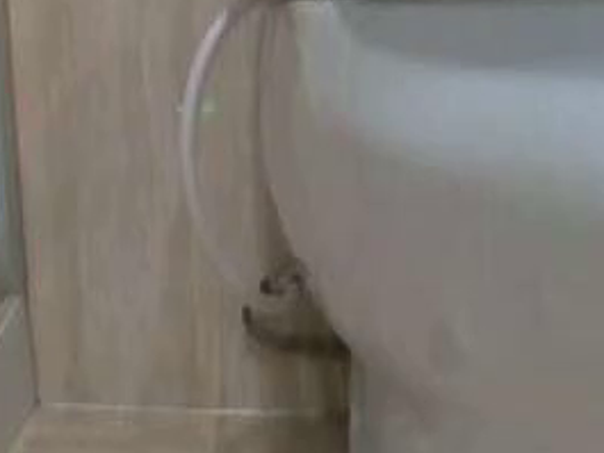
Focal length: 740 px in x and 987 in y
i need the depth for the spot at pixel (x=434, y=440)
Give it in centimetres. Don't use digits.
Answer: forty-eight centimetres
what is distance of the spot at pixel (x=550, y=221) to the camera
Give it in centimetres. Don't use digits.
Answer: thirty-three centimetres
The spot at pixel (x=203, y=146) vs the spot at pixel (x=543, y=333): how much deeper into the scene is the first? Give it in centimetres. Don't use digits.
Answer: sixty-three centimetres
The spot at pixel (x=44, y=240): less than 200 centimetres from camera? Return a boolean.
Answer: true
Measure the spot at pixel (x=44, y=240) to the spot at pixel (x=203, y=146), straight line. Give it in centimetres. Don't use digits.
Answer: twenty-four centimetres
